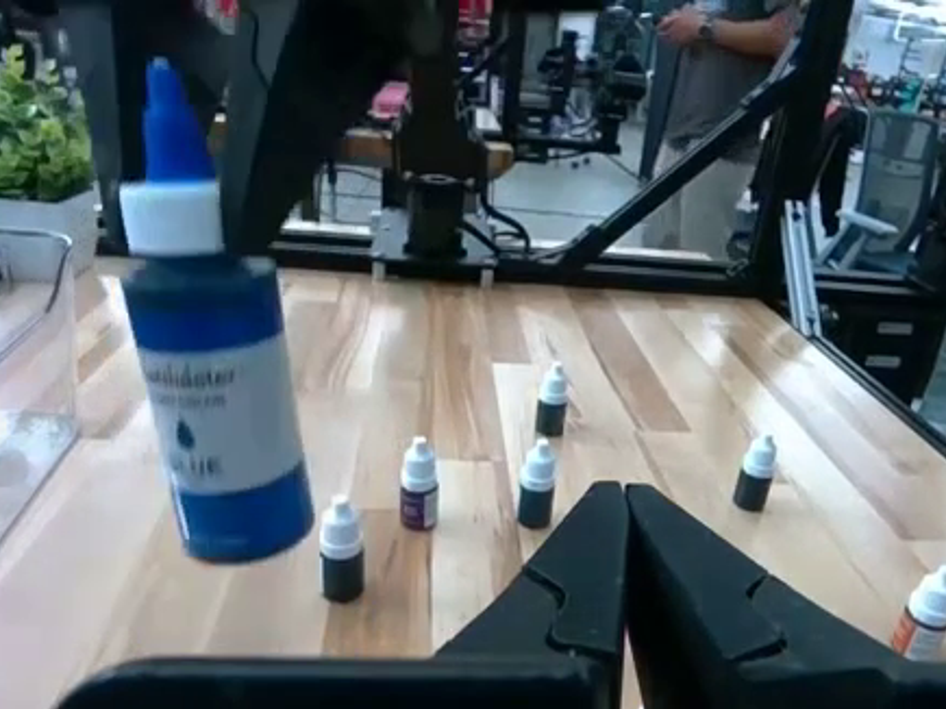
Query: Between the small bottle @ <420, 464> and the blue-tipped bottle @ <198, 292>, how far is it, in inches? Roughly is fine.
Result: 8 in.
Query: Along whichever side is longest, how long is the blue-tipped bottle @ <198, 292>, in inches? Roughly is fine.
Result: 5 in.
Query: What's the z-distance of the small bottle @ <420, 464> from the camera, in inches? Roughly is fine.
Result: 14 in.
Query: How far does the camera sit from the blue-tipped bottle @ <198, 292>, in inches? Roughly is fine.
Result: 6 in.
